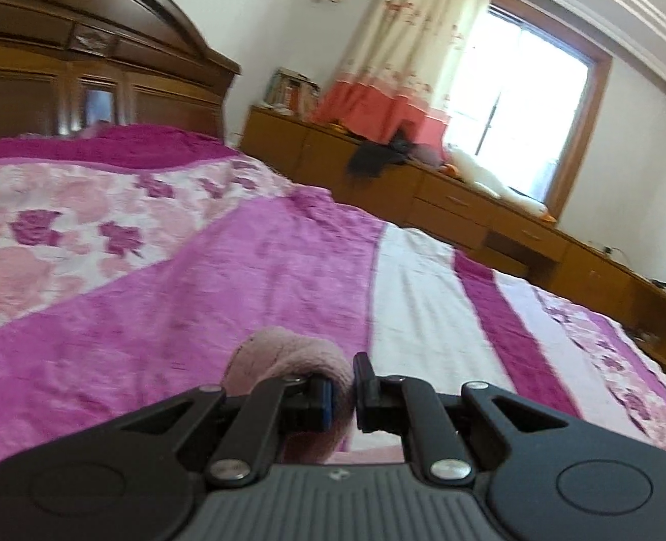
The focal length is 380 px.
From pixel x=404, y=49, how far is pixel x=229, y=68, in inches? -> 48 inches
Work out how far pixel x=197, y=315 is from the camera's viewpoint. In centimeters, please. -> 46 centimeters
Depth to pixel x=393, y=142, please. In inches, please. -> 87 inches
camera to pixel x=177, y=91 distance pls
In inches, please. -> 48 inches
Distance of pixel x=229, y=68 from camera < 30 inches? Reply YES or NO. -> NO
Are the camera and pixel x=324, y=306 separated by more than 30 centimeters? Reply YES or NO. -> YES
